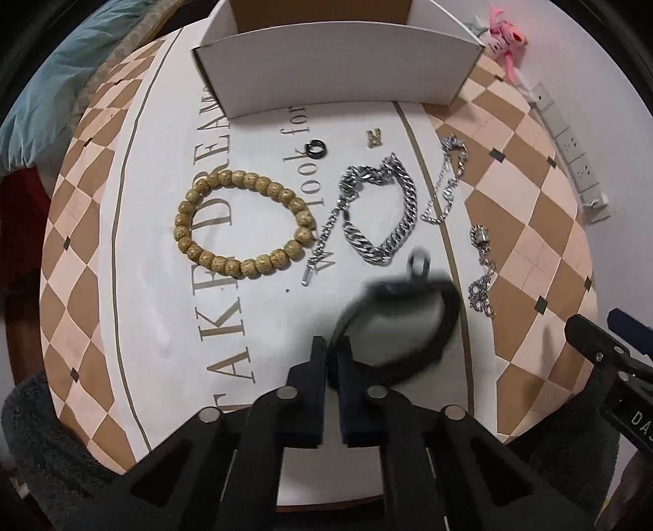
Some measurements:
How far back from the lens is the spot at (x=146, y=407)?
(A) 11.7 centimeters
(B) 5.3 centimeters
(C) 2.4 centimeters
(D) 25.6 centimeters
A
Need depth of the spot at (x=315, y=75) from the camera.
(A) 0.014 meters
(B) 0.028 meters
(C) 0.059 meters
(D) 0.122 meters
D
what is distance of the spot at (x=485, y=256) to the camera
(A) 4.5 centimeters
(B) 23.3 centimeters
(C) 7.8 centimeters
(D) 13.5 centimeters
D
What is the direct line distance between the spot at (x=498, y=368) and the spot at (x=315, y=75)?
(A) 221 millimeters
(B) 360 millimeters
A
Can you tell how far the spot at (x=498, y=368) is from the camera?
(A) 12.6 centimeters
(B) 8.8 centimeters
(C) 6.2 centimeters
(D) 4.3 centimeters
A
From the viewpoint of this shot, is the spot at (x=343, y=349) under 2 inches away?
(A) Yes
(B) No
B
